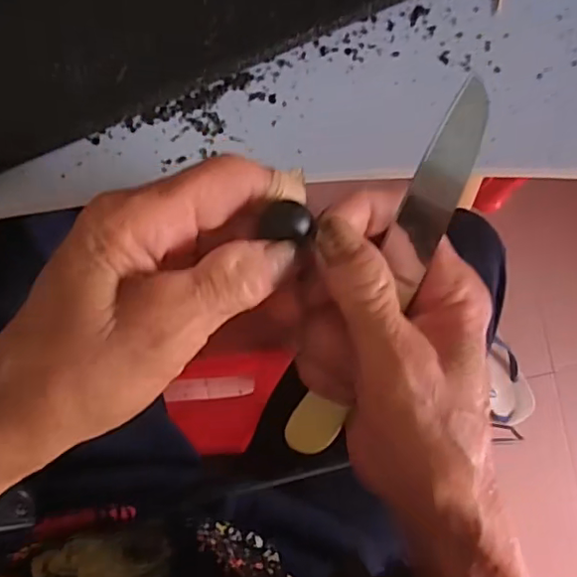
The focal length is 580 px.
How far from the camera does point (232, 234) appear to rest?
21.1 centimetres

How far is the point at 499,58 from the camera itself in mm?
288

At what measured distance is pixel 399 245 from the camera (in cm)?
23.3

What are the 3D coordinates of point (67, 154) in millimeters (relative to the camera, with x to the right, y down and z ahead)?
(-99, -59, 260)

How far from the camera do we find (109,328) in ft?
0.558

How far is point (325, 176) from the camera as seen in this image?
0.888 ft

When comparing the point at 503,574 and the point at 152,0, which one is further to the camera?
the point at 152,0

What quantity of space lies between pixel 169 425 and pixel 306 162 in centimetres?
21.9

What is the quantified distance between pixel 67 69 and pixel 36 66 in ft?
0.043

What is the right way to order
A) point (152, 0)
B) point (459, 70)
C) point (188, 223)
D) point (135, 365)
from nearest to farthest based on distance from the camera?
1. point (135, 365)
2. point (188, 223)
3. point (152, 0)
4. point (459, 70)

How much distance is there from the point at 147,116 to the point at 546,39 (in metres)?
0.197

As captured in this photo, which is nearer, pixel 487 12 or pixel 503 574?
pixel 503 574

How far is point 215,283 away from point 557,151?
197 millimetres

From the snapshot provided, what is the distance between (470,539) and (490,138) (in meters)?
0.184

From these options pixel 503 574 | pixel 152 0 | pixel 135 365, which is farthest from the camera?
pixel 152 0

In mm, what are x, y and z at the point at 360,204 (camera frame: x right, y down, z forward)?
(26, -30, 212)

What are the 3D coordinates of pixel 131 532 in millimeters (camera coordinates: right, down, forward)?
(-83, 129, 295)

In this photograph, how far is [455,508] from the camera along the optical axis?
0.657 ft

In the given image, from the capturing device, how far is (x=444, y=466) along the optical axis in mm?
191

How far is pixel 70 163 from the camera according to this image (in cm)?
26.0

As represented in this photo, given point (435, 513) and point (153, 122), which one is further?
point (153, 122)

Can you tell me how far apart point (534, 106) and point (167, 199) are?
0.198 m

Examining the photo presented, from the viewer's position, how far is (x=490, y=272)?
49.4 cm
